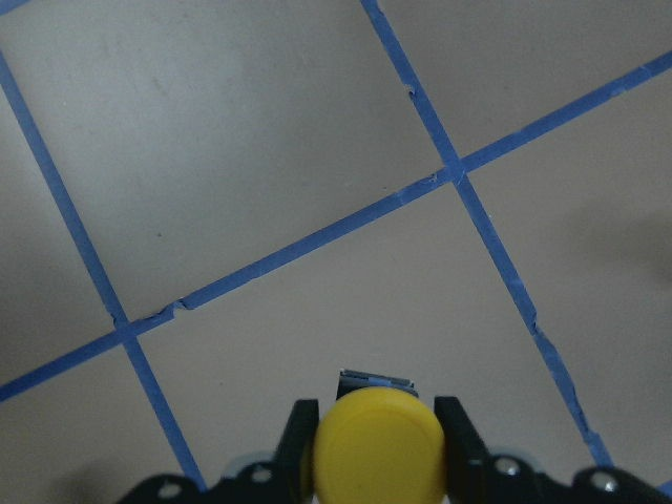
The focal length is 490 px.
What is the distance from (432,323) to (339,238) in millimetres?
81

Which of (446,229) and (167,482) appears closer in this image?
(167,482)

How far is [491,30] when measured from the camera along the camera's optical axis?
31.1cm

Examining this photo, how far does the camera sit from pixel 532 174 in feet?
1.014

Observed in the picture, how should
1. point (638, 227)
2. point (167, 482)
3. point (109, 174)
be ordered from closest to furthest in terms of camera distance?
point (167, 482) < point (638, 227) < point (109, 174)

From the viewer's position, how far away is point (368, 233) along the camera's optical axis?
1.034 feet

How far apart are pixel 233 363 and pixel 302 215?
0.107m

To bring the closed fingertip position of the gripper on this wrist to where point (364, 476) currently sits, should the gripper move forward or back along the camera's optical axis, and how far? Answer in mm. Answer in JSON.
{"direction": "back", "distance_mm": 24}

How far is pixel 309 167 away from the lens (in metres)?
0.318

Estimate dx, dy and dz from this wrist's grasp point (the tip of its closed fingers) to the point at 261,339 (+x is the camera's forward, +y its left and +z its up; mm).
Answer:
(158, 61, 1)

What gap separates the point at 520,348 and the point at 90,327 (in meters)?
0.281

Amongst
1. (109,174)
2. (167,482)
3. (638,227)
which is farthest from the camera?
(109,174)

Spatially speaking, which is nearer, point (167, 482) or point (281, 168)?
point (167, 482)

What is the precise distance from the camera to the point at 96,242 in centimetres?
32.5

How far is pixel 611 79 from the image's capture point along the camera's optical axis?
0.306 meters

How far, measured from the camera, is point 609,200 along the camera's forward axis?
0.306 metres

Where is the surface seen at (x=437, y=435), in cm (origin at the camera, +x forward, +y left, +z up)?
(14.0, -2.9, -5.2)

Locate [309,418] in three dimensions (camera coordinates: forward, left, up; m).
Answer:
(0.143, 0.008, -0.049)

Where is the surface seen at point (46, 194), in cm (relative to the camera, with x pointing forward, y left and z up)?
(32.6, 19.5, 3.9)

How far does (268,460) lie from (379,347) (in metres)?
0.201

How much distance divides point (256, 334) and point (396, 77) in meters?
0.190

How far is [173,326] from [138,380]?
44 millimetres

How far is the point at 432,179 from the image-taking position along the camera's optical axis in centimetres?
31.3

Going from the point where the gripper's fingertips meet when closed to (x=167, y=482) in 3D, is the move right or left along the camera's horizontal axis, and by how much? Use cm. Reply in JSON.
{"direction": "left", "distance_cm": 4.9}

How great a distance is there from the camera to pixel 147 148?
323 millimetres

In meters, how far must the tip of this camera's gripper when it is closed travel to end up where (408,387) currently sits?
0.024
